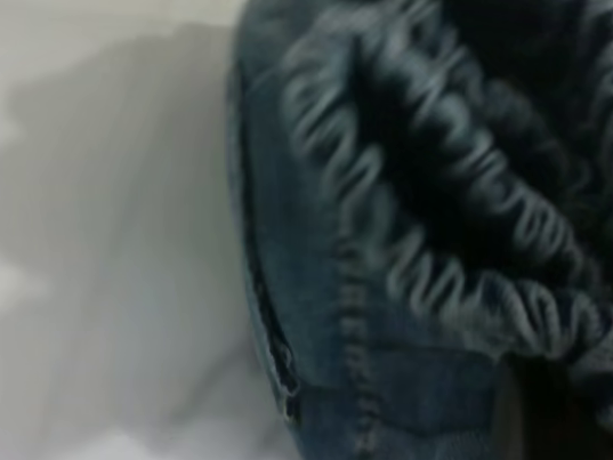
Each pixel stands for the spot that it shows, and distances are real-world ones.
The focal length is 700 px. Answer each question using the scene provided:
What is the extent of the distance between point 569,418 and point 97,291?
0.802 feet

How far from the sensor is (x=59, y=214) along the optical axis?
0.305m

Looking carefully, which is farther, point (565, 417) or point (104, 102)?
point (104, 102)

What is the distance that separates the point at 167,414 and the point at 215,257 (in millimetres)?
76

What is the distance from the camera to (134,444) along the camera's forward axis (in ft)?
1.021

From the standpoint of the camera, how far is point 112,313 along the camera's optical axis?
1.023 feet

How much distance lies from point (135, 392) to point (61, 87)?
5.42 inches

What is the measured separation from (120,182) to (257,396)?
12.2 cm

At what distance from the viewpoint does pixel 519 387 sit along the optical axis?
0.110m

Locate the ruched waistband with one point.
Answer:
(467, 228)

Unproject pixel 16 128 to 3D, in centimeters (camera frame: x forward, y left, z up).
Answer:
(30.0, 12.1, 4.2)

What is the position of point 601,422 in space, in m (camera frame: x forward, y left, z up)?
(0.117, -0.050, -0.033)

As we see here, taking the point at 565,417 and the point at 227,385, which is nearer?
the point at 565,417

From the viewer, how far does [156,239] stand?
1.068ft

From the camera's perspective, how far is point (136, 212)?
0.322m

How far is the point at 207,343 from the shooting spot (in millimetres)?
333

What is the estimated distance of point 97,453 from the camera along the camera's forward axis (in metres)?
0.303
